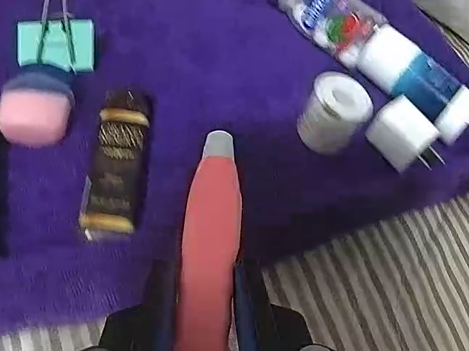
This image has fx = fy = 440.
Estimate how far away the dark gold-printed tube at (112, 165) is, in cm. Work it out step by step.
Real size ~ 2.3 cm
Endpoints: (92, 161), (145, 172)
Size in the image = sqrt((145 - 92)**2 + (172 - 161)**2) = 54 px
Distance = focal length * real size / size in the image = 440 * 2.3 / 54 = 18.7 cm
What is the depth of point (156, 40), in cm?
25.1
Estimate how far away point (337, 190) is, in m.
0.211
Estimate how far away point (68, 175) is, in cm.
19.0
